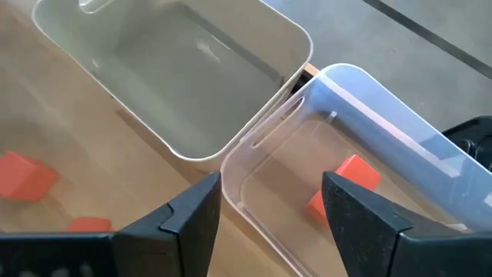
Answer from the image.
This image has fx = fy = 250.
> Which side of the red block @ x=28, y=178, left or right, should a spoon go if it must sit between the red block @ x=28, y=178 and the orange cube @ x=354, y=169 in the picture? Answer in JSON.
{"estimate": "right"}
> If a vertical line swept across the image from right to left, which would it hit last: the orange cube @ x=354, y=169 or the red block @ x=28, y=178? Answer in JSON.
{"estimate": "the red block"}
